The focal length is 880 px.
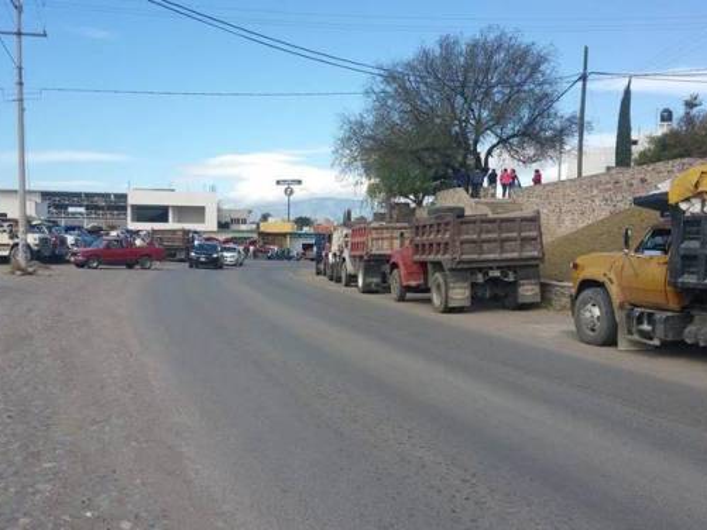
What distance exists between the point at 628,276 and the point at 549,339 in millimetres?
2385

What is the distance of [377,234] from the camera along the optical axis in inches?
1152

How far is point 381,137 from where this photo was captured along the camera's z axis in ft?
172

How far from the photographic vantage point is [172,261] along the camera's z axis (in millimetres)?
62747

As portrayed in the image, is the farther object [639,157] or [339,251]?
[639,157]

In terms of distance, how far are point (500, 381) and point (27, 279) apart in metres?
24.1

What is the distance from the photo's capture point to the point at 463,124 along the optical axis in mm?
50334

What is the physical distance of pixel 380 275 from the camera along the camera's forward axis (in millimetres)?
29545

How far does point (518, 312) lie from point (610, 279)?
735cm

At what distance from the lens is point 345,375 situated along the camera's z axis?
11046 millimetres

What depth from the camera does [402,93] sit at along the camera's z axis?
167 ft

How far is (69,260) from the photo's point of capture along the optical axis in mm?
49706

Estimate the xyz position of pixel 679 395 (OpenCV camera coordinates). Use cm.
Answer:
(361, 145, 984)

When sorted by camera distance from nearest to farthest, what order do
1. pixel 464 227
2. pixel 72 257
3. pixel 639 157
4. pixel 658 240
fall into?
pixel 658 240
pixel 464 227
pixel 72 257
pixel 639 157

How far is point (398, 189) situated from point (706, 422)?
181 ft

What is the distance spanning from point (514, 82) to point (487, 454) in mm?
44781

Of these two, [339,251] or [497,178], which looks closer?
[339,251]

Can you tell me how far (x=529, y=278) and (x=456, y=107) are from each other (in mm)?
30164

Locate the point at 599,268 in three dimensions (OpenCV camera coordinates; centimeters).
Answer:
(398, 6, 1439)

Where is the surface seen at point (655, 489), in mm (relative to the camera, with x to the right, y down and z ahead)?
(2064, 1538, 6070)

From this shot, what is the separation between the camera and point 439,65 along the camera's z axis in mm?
50035

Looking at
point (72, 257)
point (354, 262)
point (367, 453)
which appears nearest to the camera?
point (367, 453)
